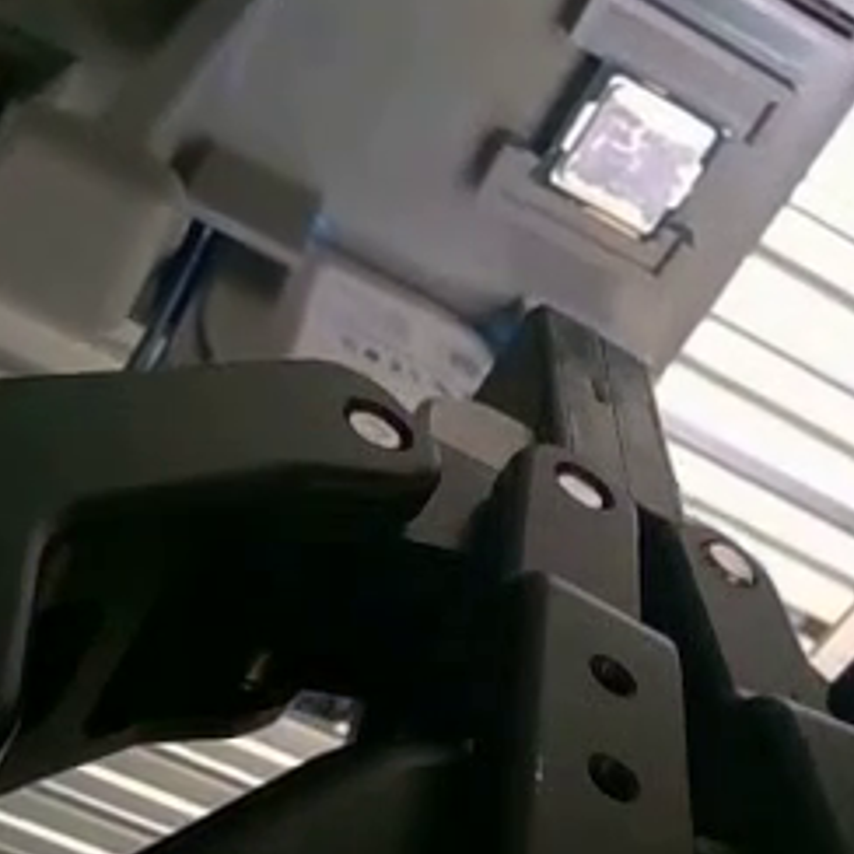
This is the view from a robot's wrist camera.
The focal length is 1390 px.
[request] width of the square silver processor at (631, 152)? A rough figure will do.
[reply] 3 cm
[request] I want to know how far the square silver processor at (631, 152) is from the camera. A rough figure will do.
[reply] 34 cm
